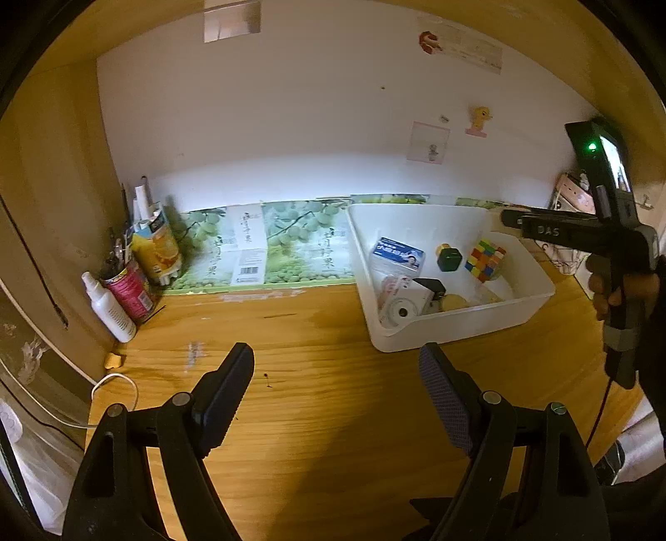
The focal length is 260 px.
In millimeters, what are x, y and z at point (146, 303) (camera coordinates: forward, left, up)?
(339, 309, -41)

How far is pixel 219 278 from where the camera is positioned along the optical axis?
0.41 meters

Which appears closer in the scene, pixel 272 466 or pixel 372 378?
pixel 272 466

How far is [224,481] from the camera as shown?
194mm

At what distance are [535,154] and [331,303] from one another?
0.53 metres

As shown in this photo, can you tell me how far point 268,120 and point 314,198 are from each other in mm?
154

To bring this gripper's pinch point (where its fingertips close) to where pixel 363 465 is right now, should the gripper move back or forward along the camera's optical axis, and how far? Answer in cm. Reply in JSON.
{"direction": "forward", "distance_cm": 8.9}

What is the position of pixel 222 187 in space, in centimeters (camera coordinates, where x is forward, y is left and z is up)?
(37.7, 18.5, 15.1)

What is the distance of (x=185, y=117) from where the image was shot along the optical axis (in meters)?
0.28

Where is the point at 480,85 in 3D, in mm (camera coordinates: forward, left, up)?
(285, -249, 327)

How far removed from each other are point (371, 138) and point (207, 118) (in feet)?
0.84

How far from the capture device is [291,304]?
380 mm

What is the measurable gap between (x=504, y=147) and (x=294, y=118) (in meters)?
0.39

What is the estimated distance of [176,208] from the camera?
0.39 metres

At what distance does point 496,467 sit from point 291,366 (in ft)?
0.95

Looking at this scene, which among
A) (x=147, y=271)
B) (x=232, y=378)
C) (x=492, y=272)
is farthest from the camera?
(x=492, y=272)

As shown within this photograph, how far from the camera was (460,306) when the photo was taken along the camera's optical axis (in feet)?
1.19

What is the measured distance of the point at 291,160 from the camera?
367mm

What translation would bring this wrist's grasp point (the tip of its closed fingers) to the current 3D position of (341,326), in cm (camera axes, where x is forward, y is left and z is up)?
(22.4, -1.1, -3.2)

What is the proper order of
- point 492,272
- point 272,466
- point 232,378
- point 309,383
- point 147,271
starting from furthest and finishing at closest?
point 492,272 > point 147,271 > point 309,383 > point 272,466 > point 232,378

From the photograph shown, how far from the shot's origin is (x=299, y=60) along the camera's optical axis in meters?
0.26

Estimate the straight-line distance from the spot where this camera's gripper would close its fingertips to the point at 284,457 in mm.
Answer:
192

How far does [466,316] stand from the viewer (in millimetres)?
279

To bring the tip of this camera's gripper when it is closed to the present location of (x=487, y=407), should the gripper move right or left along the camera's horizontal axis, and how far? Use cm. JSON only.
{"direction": "right", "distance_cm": 5.1}

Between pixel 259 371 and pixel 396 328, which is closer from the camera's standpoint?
pixel 396 328

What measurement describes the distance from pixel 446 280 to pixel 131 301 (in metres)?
0.53

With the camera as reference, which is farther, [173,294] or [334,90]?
[173,294]
